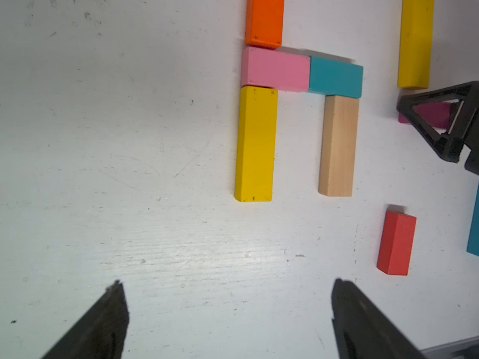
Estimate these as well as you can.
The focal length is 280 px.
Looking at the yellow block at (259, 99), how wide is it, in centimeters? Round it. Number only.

3

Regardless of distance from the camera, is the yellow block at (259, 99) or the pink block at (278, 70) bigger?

yellow block

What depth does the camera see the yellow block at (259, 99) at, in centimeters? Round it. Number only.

23

